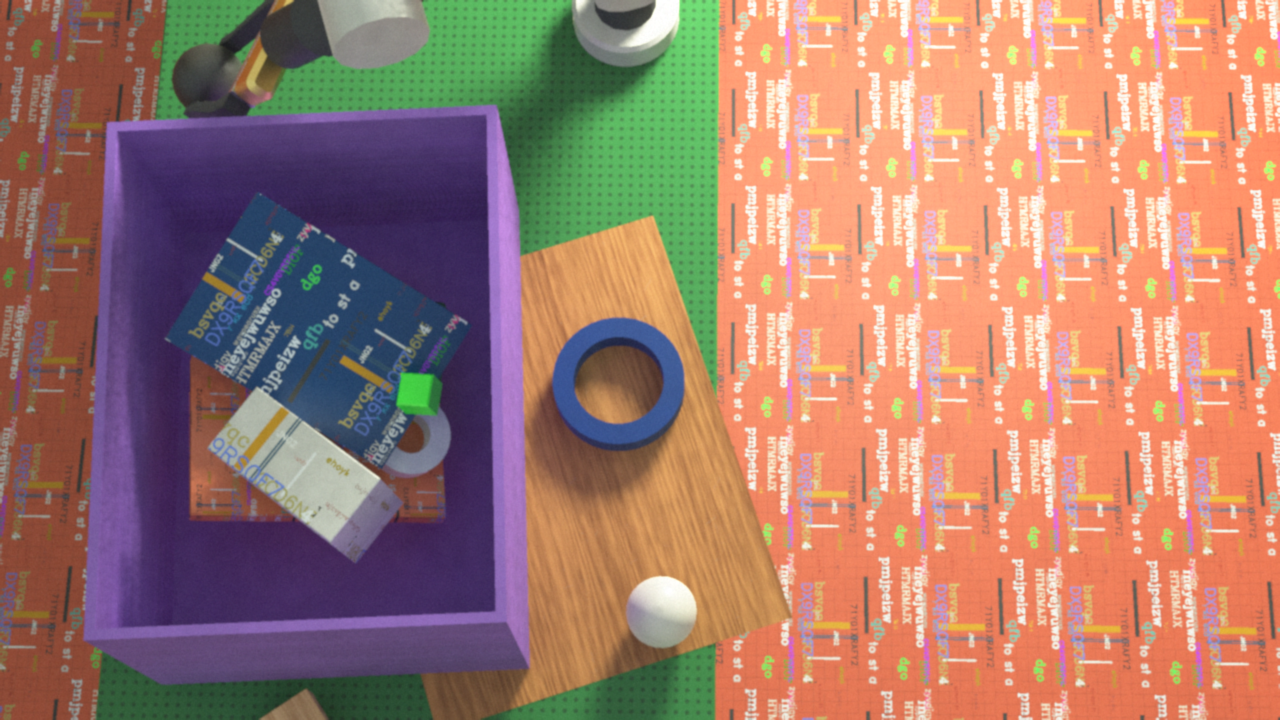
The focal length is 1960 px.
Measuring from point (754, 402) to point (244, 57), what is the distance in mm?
845

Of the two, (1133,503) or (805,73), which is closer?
(1133,503)

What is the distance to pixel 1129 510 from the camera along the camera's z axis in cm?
232.4

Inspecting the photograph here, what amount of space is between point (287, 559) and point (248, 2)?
51.9 cm

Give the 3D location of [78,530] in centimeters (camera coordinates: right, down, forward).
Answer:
(-67.0, 20.3, 234.2)

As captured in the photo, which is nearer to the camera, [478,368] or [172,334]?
[172,334]

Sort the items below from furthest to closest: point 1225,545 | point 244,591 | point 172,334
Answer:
point 1225,545 > point 244,591 > point 172,334

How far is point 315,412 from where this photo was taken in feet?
4.996

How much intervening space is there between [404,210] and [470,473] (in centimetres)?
23.5

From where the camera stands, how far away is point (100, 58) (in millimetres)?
2529

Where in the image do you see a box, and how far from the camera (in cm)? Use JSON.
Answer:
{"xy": [306, 474], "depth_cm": 144.6}

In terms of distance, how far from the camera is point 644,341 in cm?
165.5

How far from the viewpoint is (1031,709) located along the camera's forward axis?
2.257 metres

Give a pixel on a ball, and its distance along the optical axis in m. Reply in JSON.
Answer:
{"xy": [204, 73], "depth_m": 1.623}

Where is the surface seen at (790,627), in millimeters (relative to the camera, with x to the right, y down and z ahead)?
(175, 312, 2290)

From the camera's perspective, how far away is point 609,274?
1.699 m

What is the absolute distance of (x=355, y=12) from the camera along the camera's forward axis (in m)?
1.397

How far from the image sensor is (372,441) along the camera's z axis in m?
1.531

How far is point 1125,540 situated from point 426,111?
116.3 cm
